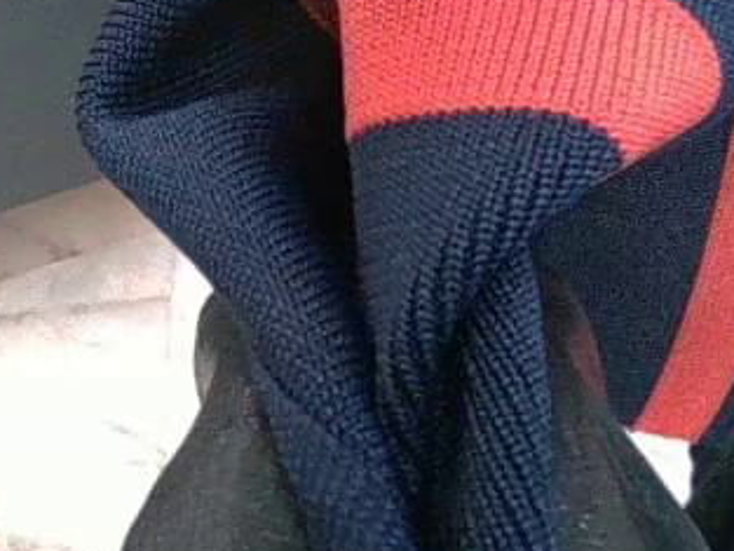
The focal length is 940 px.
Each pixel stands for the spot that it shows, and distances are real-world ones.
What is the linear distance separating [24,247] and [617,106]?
95.7cm

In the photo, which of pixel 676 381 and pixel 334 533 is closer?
pixel 334 533

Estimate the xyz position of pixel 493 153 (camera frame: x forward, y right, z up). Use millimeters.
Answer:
(61, 8, 8)

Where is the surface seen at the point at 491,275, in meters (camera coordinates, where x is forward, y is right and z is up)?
(0.062, 0.008, 0.000)

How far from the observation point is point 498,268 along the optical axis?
6.2 centimetres

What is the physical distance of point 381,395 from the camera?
2.39 inches

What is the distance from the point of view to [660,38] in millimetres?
65

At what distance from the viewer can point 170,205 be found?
72 millimetres

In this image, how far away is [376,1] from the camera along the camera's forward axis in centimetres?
6.9

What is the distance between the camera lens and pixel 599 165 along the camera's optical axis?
6.3cm

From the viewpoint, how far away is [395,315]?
2.40 inches

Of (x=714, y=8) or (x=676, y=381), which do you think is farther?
(x=676, y=381)

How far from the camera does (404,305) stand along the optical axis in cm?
6.1

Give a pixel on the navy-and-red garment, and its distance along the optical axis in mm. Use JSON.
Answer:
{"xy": [542, 101], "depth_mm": 62}

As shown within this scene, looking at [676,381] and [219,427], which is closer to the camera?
[219,427]

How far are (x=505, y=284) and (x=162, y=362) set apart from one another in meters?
0.832

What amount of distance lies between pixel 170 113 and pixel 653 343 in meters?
0.075

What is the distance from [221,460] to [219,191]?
0.065 ft
